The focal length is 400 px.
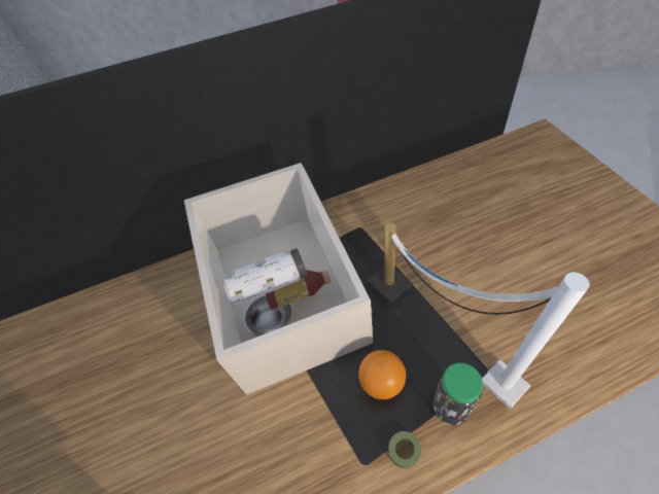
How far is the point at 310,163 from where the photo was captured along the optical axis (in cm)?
114.9

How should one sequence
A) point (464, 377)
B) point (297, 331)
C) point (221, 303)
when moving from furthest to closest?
point (221, 303)
point (297, 331)
point (464, 377)

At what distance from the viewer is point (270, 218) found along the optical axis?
97.2 centimetres

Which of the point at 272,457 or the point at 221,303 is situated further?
the point at 221,303

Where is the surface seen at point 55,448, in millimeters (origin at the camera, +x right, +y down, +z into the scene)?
(-496, 365, 754)

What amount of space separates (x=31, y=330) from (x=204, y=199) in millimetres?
484

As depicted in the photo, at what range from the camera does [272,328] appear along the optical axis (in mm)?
840

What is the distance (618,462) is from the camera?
1.381 m

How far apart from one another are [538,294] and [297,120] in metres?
0.738

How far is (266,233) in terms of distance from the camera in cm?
100.4

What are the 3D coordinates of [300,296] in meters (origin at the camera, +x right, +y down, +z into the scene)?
(-0.059, 0.101, 0.817)

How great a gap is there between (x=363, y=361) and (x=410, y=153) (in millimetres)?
775

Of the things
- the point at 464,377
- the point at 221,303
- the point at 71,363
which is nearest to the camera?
the point at 464,377

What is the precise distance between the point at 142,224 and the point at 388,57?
76.5 centimetres

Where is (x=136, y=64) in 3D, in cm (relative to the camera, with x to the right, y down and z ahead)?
(-37.5, -35.5, 80.3)

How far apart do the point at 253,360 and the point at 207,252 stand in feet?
0.860

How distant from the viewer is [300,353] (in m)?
0.721

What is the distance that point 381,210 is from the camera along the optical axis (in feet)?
3.329

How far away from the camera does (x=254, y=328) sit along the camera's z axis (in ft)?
2.749

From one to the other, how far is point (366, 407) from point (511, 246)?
0.487 metres

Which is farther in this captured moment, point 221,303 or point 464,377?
point 221,303

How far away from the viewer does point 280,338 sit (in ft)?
2.146
